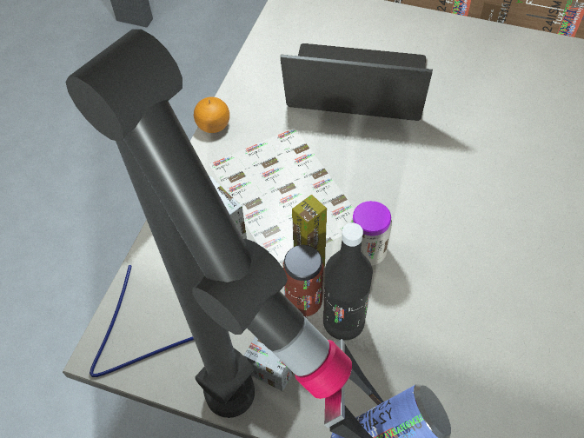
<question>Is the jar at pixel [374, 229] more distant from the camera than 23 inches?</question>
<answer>yes</answer>
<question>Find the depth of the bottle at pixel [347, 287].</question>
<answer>Along the camera's viewing axis, the bottle at pixel [347, 287] is 40.8 inches out.</answer>
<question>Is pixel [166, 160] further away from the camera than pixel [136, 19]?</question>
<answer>no</answer>
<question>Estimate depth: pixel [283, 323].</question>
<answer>The scene depth at pixel [283, 323] is 25.7 inches.</answer>
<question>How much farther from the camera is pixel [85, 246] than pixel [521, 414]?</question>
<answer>The depth gap between pixel [521, 414] and the farther pixel [85, 246] is 37.8 inches.</answer>
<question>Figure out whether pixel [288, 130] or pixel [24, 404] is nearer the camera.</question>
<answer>Between pixel [24, 404] and pixel [288, 130], the one that comes first in depth is pixel [288, 130].</answer>
